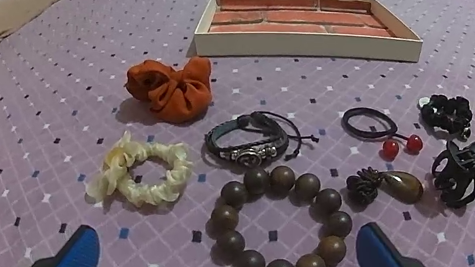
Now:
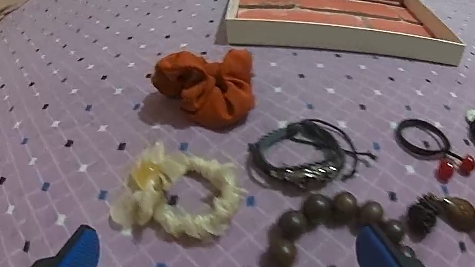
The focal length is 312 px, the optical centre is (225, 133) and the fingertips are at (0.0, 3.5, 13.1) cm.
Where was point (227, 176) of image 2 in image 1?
[178, 154]
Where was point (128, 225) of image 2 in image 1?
[100, 199]
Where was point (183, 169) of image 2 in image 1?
[144, 150]
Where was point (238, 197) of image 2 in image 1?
[185, 169]
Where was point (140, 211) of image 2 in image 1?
[108, 185]
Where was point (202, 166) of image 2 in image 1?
[162, 150]
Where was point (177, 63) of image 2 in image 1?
[143, 68]
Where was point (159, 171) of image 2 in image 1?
[124, 151]
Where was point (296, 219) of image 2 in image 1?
[237, 188]
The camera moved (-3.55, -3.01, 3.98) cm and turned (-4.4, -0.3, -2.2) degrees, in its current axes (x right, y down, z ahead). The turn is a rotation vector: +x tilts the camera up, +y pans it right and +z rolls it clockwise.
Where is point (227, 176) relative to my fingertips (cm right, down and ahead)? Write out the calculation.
Match in image 1: (178, 154)
Lens distortion: small
Without the rotation = (178, 154) rotated by (4.4, 0.3, 2.2) degrees = (179, 128)
Parallax in x = 179 - 227 = -48 px
Pixels from centre = 179 - 225 = -46 px
Depth = (focal length * move right - pixels from centre * move ahead) / parallax = (312 * (-3.55) - (-46) * 3.98) / (-48) = (-1107.6 - (-183.08)) / (-48) = -924.52 / (-48) = 19.3 cm
Right of the camera = (x - centre x) * depth / focal length = (227 - 225) * 19.3 / 312 = 0.1 cm
Down from the camera = (y - centre y) * depth / focal length = (176 - 133) * 19.3 / 312 = 2.7 cm
From the fingertips = (right, down, depth) - fingertips = (0.1, 2.7, 19.3) - (0.0, 3.5, 13.1) = (0.1, -0.8, 6.2) cm
Between the fingers? no
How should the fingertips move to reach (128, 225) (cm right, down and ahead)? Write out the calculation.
Match in image 1: (100, 199)
Lens distortion: significant, but it mostly cancels in the depth
Without the rotation = (100, 199) rotated by (4.4, 0.3, 2.2) degrees = (101, 169)
Parallax in y = 169 - 225 = -56 px
Pixels from centre = 169 - 133 = 36 px
Depth = (focal length * move down - pixels from centre * move ahead) / parallax = (312 * (-3.01) - 36 * 3.98) / (-56) = (-939.12 - 143.28) / (-56) = -1082.4 / (-56) = 19.3 cm
Right of the camera: about -6.4 cm
Down from the camera: about 6.1 cm
From the fingertips = (right, down, depth) - fingertips = (-6.4, 6.1, 19.3) - (0.0, 3.5, 13.1) = (-6.4, 2.6, 6.2) cm
Between the fingers? no
